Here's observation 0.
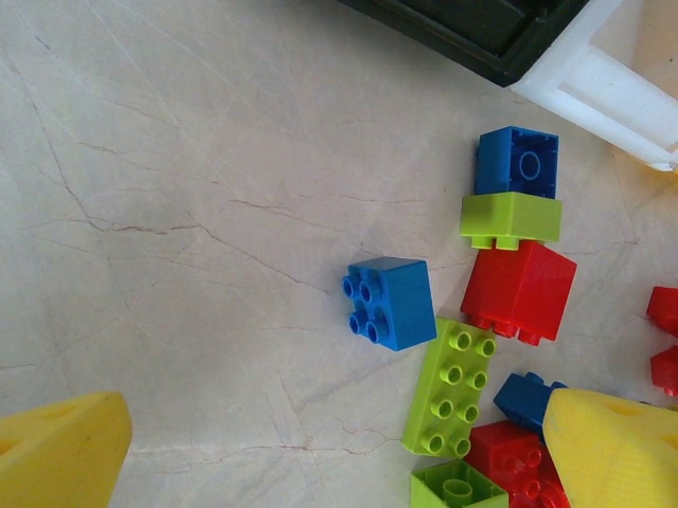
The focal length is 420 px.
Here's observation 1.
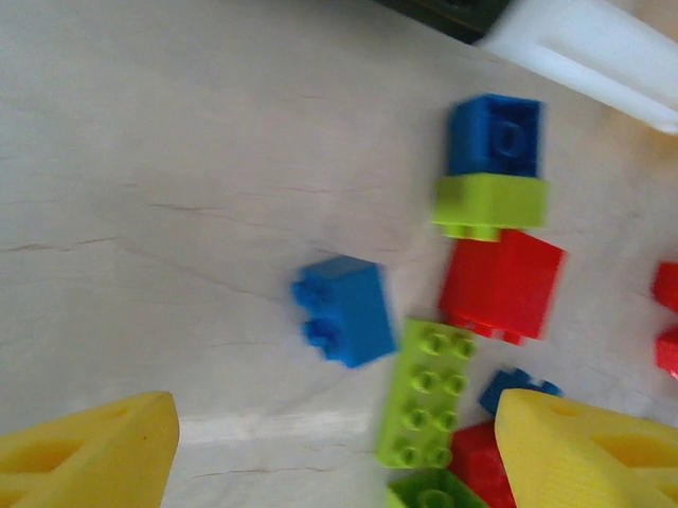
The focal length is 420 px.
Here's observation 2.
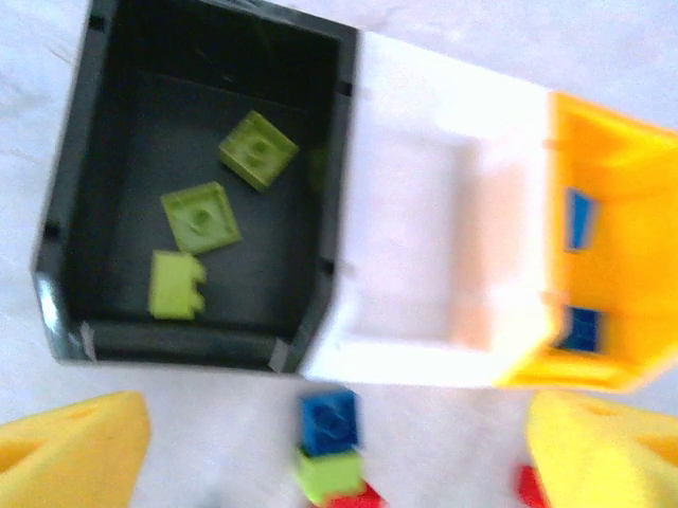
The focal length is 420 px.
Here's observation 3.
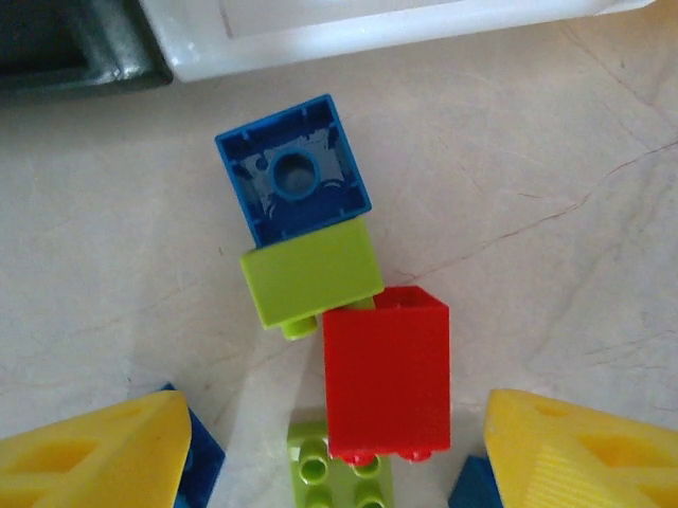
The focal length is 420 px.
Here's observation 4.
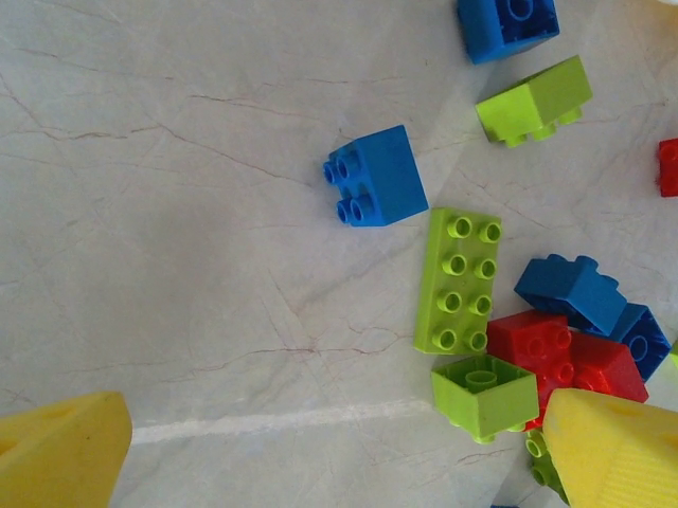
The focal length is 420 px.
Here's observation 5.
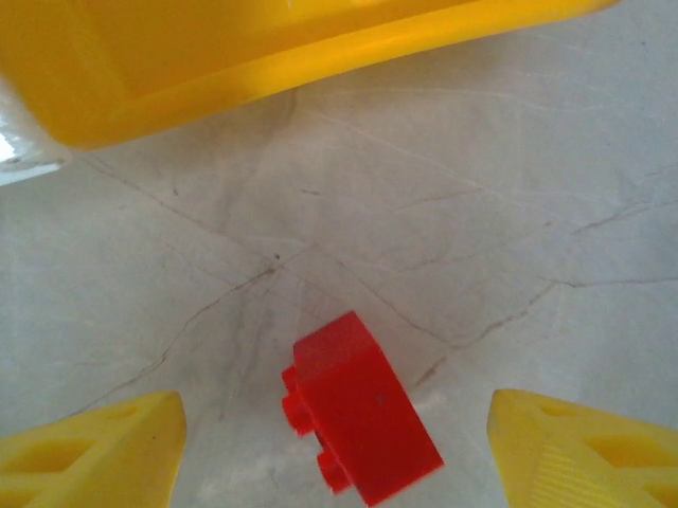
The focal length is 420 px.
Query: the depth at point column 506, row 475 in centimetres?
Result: 8.5 centimeters
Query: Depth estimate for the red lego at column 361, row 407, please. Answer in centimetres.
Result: 8.5 centimeters
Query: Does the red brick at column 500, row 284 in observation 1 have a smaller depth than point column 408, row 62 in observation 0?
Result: yes
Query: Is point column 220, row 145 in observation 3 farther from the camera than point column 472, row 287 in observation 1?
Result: no
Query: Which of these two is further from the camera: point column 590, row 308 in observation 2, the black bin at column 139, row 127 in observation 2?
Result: point column 590, row 308 in observation 2
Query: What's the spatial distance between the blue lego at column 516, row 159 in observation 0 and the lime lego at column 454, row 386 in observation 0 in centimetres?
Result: 10.9 centimeters
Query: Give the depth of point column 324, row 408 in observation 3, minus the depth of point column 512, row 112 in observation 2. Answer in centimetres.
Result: -11.9 centimeters
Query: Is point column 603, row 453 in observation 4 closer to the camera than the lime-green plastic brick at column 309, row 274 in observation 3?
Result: yes
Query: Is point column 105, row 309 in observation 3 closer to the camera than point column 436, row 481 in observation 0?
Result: yes
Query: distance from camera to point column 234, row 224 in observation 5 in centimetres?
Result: 10.8 centimeters
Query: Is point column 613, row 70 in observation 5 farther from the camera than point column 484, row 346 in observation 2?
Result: no
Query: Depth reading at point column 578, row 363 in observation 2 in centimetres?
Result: 27.1 centimeters
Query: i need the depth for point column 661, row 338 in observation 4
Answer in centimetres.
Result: 20.8 centimeters
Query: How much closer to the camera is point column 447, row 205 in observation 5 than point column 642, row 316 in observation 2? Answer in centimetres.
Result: 17.1 centimeters
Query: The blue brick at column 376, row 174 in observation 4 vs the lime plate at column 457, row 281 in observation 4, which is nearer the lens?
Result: the blue brick
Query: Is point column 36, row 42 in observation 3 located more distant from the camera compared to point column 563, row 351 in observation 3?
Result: no
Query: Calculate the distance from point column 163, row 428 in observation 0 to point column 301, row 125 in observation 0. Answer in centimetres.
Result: 12.9 centimeters
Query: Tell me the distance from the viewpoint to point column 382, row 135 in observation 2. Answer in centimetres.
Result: 29.4 centimeters
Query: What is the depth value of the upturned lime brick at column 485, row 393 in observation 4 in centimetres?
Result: 16.3 centimeters
